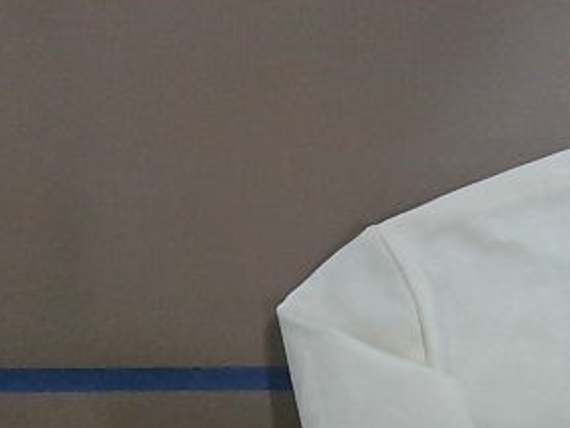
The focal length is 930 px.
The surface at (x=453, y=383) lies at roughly 15 inches from the camera.
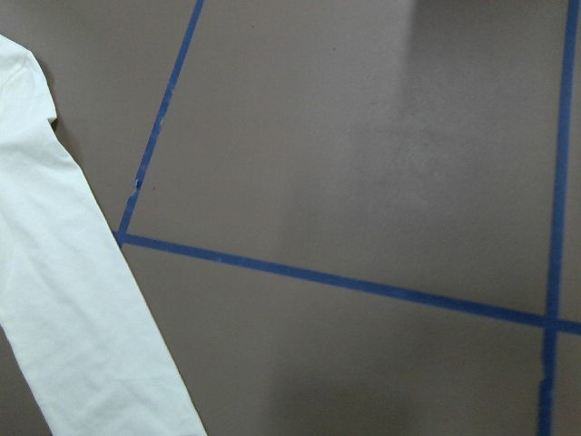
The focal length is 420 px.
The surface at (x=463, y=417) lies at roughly 13 inches from the camera.
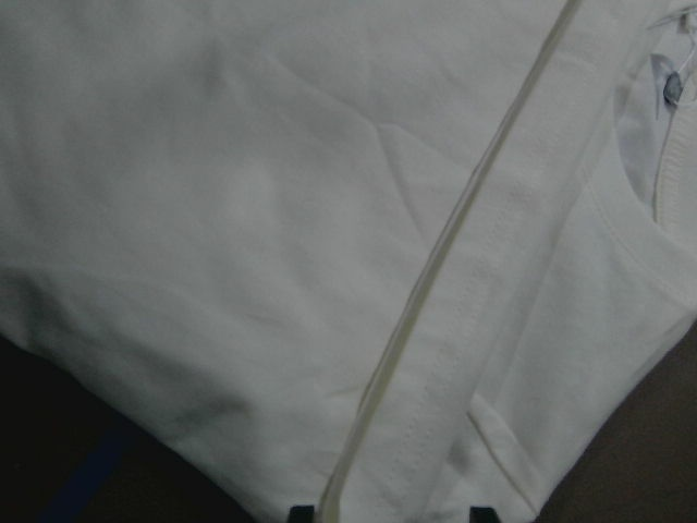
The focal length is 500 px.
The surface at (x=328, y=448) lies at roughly 7 inches from the camera.
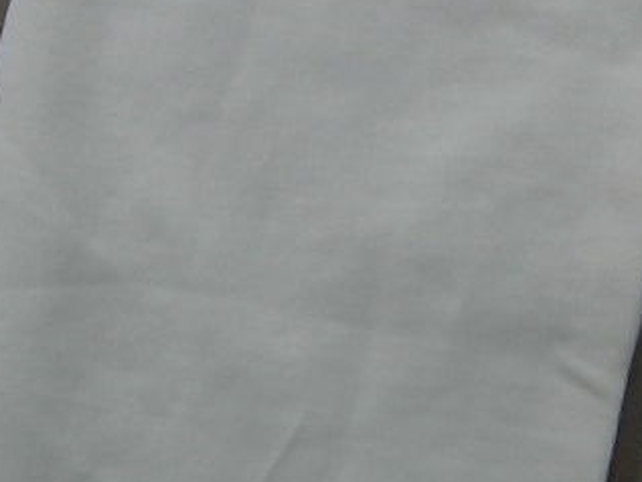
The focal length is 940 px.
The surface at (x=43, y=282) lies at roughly 7 inches from the camera.
